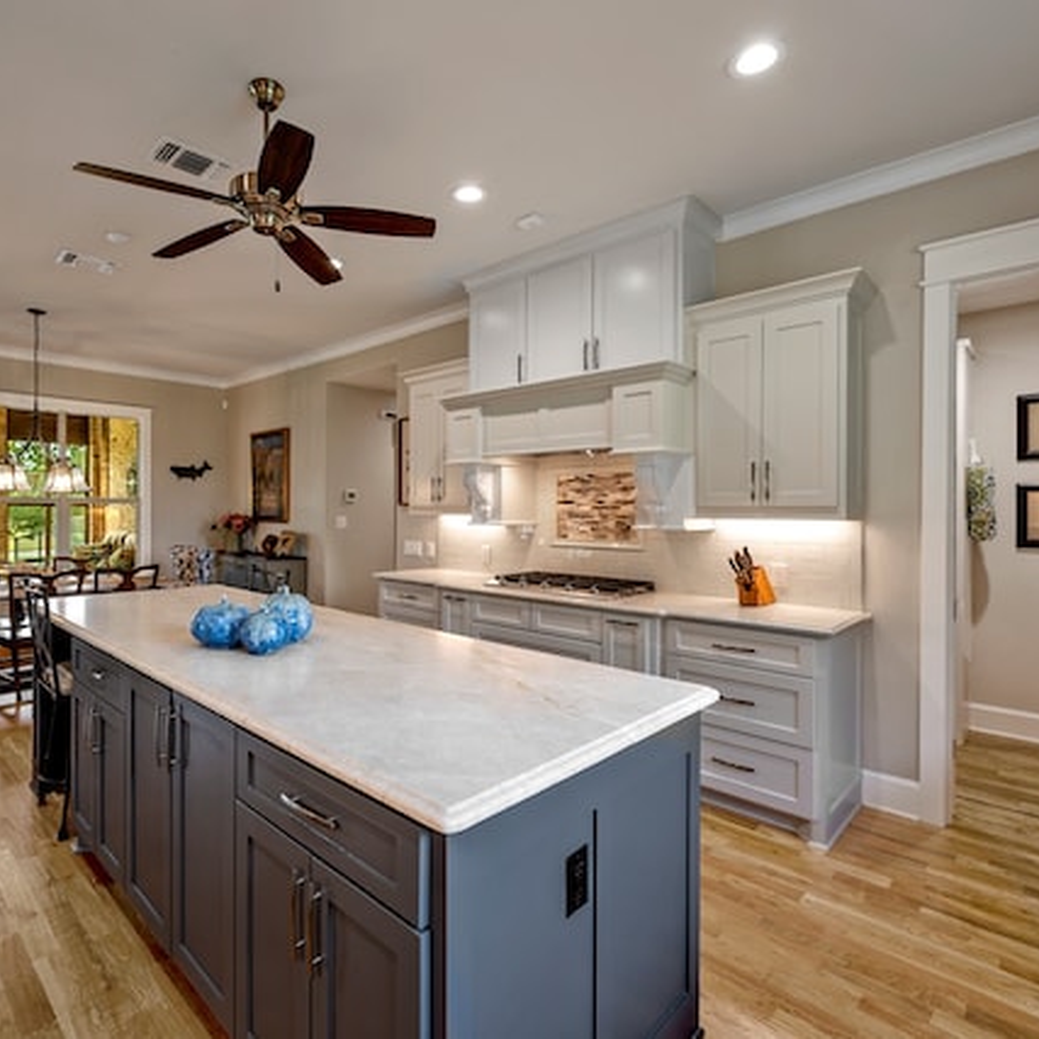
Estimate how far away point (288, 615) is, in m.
2.166
